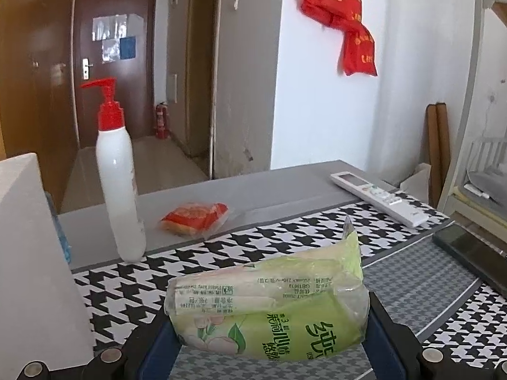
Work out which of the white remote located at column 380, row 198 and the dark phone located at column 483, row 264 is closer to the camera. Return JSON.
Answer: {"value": "dark phone"}
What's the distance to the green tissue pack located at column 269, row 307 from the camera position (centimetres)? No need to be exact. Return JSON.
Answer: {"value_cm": 10}
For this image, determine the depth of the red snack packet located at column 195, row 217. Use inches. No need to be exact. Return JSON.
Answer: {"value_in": 14}
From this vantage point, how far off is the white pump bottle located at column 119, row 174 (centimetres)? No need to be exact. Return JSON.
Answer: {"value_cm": 26}
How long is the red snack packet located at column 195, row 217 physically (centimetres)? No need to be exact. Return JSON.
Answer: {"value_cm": 9}
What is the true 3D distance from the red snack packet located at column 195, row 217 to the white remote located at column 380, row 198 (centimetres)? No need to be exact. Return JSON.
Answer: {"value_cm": 29}
